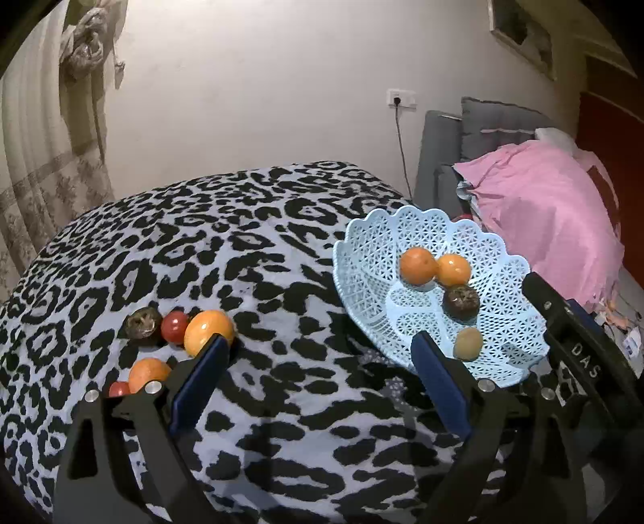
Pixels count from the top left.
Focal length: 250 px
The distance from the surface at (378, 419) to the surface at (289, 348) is 89 mm.
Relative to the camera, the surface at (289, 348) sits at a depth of 190 mm.
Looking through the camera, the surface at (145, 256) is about 257 mm away.
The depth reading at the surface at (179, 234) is 298 mm.
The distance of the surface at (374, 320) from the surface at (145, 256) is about 276 mm.
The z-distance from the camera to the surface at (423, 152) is 1206 mm.
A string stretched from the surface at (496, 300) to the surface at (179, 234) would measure 398 mm.
